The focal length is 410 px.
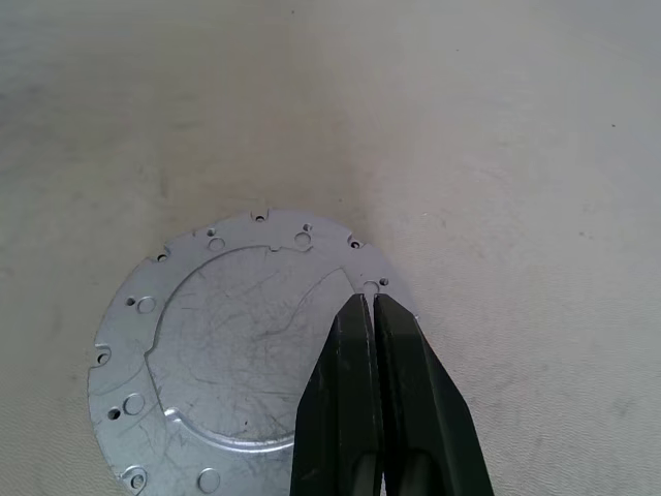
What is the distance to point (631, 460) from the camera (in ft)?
0.418

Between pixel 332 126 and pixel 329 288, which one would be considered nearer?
pixel 329 288

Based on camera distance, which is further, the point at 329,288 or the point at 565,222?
the point at 565,222

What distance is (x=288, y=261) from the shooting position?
112 millimetres

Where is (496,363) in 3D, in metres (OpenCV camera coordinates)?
(0.060, 0.040, 0.141)

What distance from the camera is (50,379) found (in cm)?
13.3

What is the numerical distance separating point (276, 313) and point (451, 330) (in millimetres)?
74

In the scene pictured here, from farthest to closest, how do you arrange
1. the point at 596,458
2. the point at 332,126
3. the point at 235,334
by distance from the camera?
1. the point at 332,126
2. the point at 596,458
3. the point at 235,334

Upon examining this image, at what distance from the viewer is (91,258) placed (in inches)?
6.20

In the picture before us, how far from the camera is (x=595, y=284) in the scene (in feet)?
0.527

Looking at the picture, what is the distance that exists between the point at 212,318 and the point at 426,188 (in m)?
0.119

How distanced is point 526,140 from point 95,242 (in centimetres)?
20.6

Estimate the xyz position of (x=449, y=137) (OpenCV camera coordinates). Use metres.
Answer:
(0.063, -0.056, 0.203)

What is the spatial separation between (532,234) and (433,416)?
0.443 ft

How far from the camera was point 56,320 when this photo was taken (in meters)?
0.144

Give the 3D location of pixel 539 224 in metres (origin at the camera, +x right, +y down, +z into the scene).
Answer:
(0.093, -0.010, 0.175)

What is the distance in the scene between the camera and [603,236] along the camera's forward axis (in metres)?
0.174

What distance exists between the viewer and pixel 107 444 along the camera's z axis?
3.47 inches

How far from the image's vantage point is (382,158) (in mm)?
194

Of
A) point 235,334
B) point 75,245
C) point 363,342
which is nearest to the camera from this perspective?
point 363,342

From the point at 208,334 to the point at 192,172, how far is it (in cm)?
10.4

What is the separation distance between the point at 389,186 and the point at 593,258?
3.52 inches

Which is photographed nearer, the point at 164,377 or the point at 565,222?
the point at 164,377
